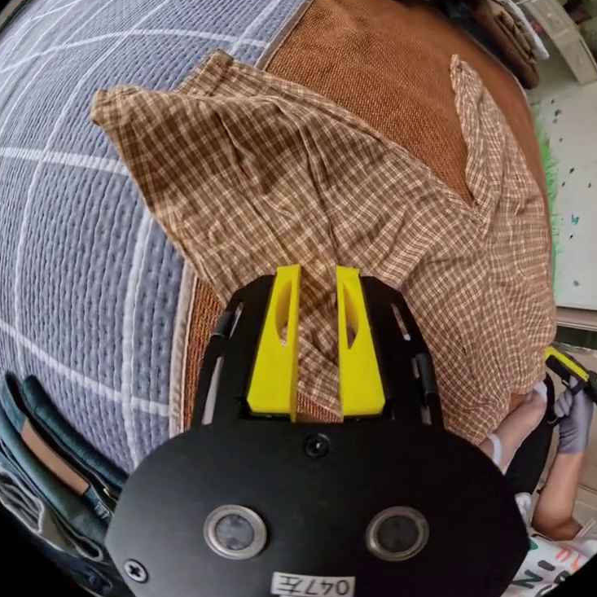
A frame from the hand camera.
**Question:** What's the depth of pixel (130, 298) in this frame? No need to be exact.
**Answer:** 0.24 m

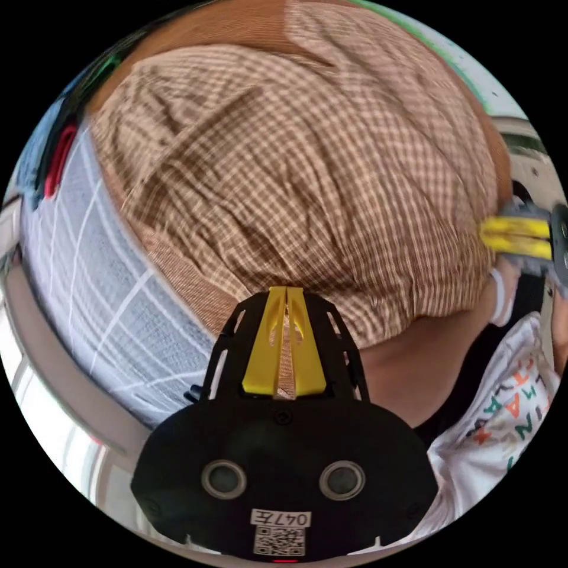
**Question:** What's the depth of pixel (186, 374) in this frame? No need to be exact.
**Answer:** 0.46 m

